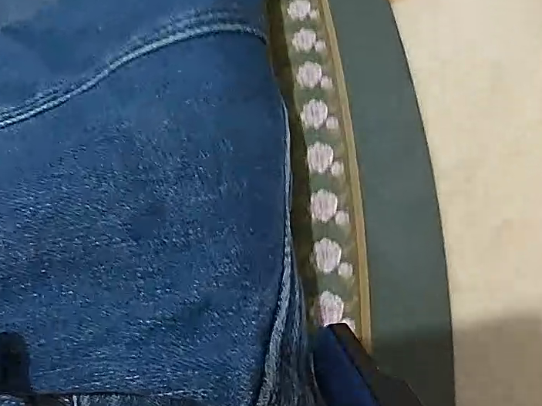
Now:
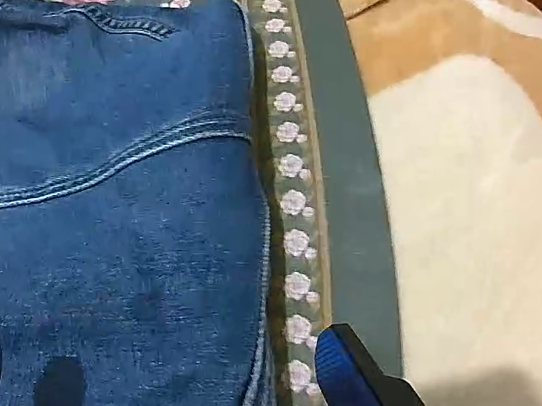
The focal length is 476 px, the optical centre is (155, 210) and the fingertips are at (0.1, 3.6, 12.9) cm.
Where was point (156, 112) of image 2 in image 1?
[156, 13]
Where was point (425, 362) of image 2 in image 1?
[471, 293]
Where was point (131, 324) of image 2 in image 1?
[129, 246]
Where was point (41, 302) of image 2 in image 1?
[25, 234]
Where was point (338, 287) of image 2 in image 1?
[370, 204]
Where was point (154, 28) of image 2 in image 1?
out of view
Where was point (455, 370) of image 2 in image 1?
[503, 303]
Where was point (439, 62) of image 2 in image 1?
out of view
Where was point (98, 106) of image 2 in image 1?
[92, 17]
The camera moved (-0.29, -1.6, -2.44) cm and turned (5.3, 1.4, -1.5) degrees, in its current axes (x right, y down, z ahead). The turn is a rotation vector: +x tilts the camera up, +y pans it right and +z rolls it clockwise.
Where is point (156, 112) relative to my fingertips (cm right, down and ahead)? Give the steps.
Match in image 1: (156, 13)
Lens distortion: too large to triangulate
Estimated depth ≈ 20.4 cm
Right of the camera = (x - centre x) × depth / focal length = (156 - 155) × 20.4 / 476 = 0.0 cm
Down from the camera = (y - centre y) × depth / focal length = (112 - 210) × 20.4 / 476 = -4.2 cm
Offset = (right, down, depth) - fingertips = (0.0, -4.2, 20.4) - (0.1, 3.6, 12.9) = (-0.1, -7.8, 7.5) cm
If I closed now, would that point be between the fingertips? no
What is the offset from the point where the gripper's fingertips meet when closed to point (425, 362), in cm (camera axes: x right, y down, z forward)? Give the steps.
Match in image 1: (471, 293)
Lens distortion: too large to triangulate
Estimated depth ≈ 14.8 cm
Right of the camera ≈ 9.9 cm
Down from the camera ≈ 5.6 cm
Offset = (right, down, depth) - fingertips = (9.9, 5.6, 14.8) - (0.1, 3.6, 12.9) = (9.8, 2.0, 1.9) cm
If I closed now, would that point be between the fingertips? no
